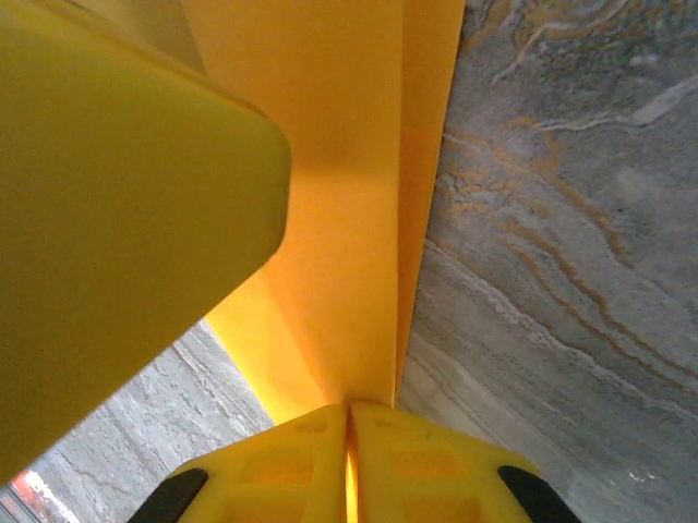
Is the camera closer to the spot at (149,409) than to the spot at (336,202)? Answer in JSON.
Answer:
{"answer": false}
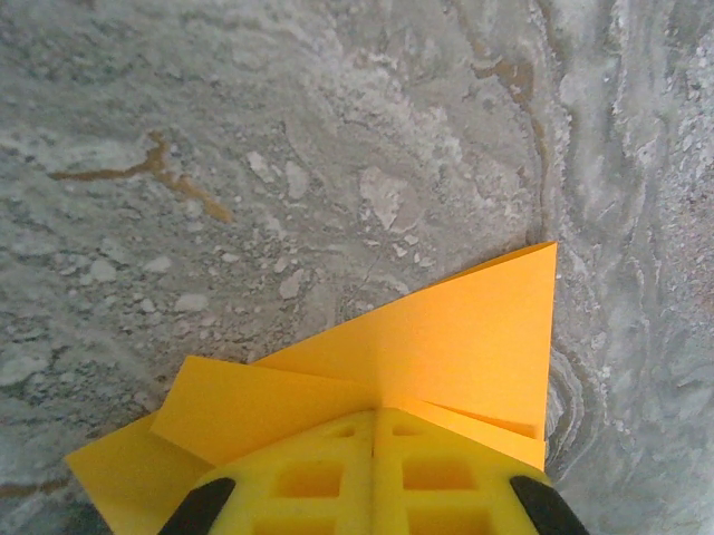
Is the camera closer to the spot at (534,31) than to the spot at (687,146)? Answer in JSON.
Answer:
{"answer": true}
